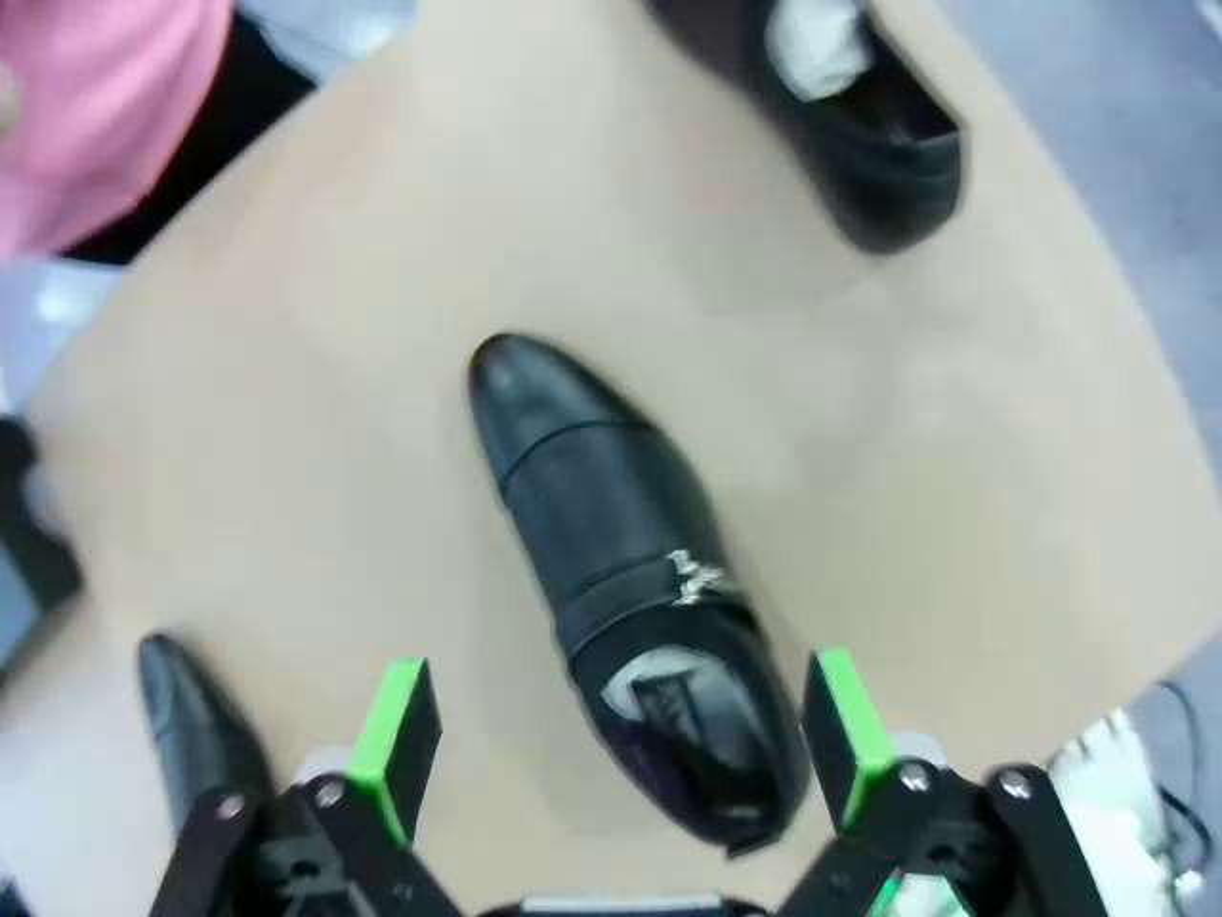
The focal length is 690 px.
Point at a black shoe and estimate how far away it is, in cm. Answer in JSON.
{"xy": [659, 639], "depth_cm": 26.4}
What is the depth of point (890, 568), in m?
0.333
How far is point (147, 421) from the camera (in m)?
0.416
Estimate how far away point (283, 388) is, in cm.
39.3
